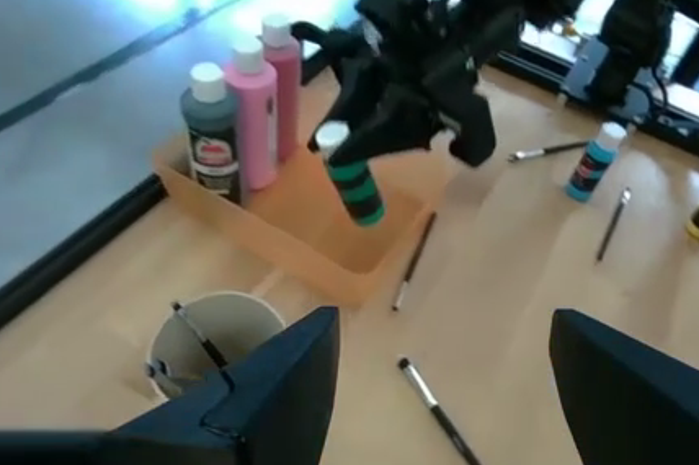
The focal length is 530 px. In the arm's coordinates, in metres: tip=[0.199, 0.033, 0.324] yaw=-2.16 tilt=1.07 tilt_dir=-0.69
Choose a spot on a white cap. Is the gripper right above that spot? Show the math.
White cap: pixel (206, 75)
Where the gripper would land: below the image
Gap right in the image ≈ -0.136 m
Gap up in the image ≈ 0.326 m
Image right, in the arm's axes = (cos(yaw), sin(yaw)) = (cos(-2.16), sin(-2.16)) = (-0.556, -0.831)
Image up, in the arm's axes = (-sin(yaw), cos(yaw)) = (0.831, -0.556)
Move = gap right × image right + gap up × image up = -0.136 × (-0.556, -0.831) + 0.326 × (0.831, -0.556) = (0.347, -0.068) m
New position = tip + move = (0.199, 0.033) + (0.347, -0.068) = (0.546, -0.035) m
Distance to move = √(0.347² + (-0.068)²) = 0.354 m
Lined up (within 0.02 m)? 0.354 ≥ 0.02, so no
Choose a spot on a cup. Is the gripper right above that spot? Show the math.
Cup: pixel (235, 320)
Where the gripper would land: below the image
Gap right in the image ≈ -0.078 m
Gap up in the image ≈ 0.139 m
Image right, in the arm's axes = (cos(yaw), sin(yaw)) = (cos(-2.16), sin(-2.16)) = (-0.556, -0.831)
Image up, in the arm's axes = (-sin(yaw), cos(yaw)) = (0.831, -0.556)
Move = gap right × image right + gap up × image up = -0.078 × (-0.556, -0.831) + 0.139 × (0.831, -0.556) = (0.159, -0.012) m
New position = tip + move = (0.199, 0.033) + (0.159, -0.012) = (0.358, 0.021) m
Distance to move = √(0.159² + (-0.012)²) = 0.159 m
Lined up (within 0.02 m)? 0.159 ≥ 0.02, so no
